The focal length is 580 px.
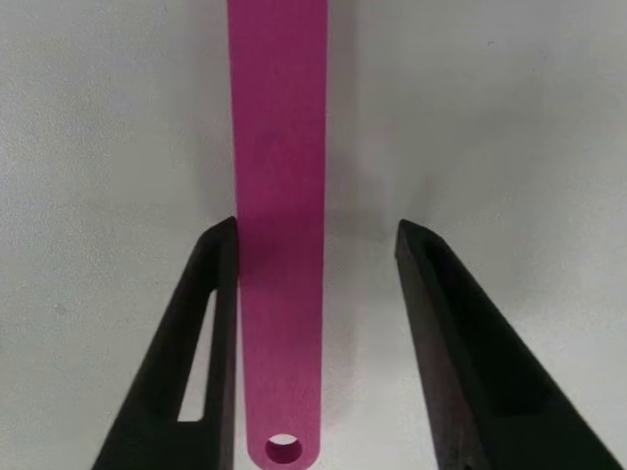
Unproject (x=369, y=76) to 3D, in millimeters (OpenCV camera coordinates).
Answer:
(11, -31, 117)

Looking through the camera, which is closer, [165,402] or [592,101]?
[165,402]

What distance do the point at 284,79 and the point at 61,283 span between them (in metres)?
0.072

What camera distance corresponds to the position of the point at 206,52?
0.114 m

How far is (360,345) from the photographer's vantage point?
0.141m

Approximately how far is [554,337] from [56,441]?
132 millimetres

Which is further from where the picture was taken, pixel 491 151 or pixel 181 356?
pixel 491 151

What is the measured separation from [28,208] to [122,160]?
0.081 feet

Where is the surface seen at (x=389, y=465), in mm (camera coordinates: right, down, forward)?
(21, 63, 156)

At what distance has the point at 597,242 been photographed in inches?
5.23

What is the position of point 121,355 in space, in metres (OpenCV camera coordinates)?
(-0.048, 0.030, 0.139)

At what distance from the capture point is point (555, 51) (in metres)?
0.117

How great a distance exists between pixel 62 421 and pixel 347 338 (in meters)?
0.079

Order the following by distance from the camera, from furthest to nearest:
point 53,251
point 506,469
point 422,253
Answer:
point 53,251, point 422,253, point 506,469

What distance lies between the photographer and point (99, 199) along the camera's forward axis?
12.4 centimetres

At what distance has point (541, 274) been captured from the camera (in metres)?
0.135

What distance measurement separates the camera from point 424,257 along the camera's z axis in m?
0.107

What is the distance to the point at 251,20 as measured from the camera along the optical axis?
102 millimetres

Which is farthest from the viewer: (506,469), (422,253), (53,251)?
(53,251)

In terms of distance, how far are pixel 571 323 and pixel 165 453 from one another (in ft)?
0.351

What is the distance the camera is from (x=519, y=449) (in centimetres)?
7.1

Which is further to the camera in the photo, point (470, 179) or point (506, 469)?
point (470, 179)

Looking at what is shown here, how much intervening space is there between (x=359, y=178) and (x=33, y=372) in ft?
0.312
